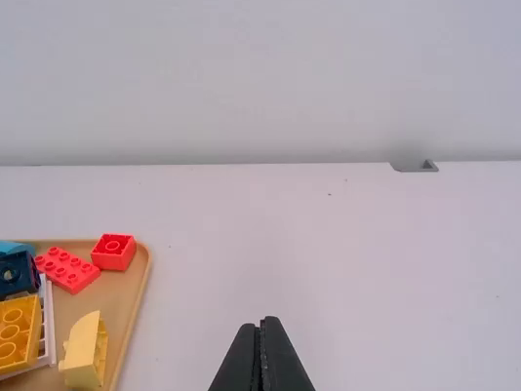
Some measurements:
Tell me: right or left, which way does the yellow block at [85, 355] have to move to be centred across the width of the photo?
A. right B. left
A. right
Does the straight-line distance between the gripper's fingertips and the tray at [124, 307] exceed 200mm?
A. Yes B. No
A. Yes
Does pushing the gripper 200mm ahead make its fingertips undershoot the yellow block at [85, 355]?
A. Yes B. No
B. No
